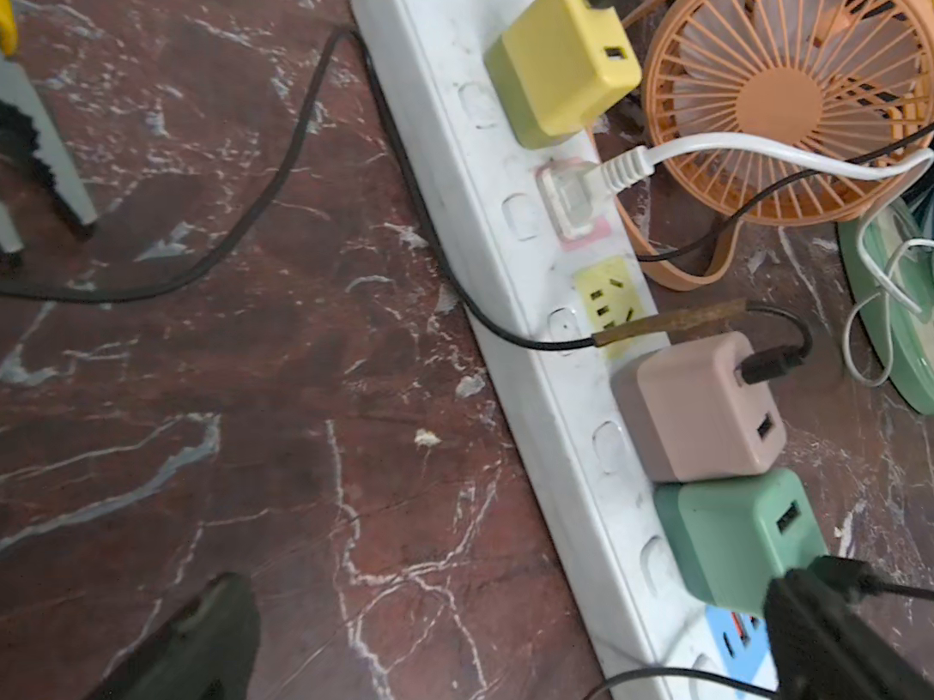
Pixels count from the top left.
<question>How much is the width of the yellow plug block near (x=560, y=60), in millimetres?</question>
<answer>The width across the yellow plug block near (x=560, y=60) works out to 50 millimetres.</answer>
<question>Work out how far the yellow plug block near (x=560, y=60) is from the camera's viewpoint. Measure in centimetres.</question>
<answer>The yellow plug block near (x=560, y=60) sits 20 centimetres from the camera.</answer>
